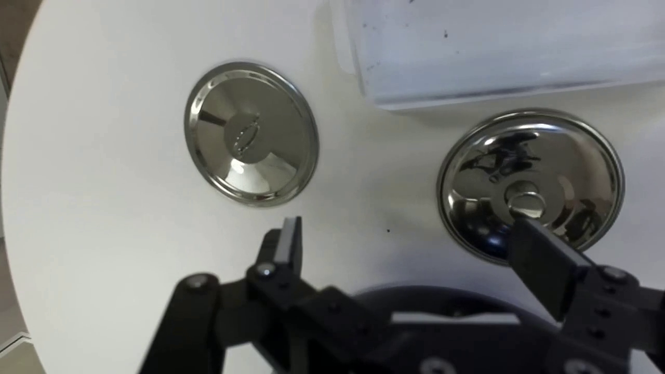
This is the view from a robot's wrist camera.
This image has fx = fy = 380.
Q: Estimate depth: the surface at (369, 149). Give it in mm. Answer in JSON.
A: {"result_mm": 246}
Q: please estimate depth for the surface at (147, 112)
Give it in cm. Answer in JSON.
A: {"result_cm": 29.2}
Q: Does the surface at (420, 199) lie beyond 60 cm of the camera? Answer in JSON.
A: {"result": false}
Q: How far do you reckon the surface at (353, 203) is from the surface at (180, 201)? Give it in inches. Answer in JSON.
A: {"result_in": 5.8}
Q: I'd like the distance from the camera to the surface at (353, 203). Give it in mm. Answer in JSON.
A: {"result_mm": 262}
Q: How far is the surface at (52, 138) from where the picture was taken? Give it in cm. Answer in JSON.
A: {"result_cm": 33.4}
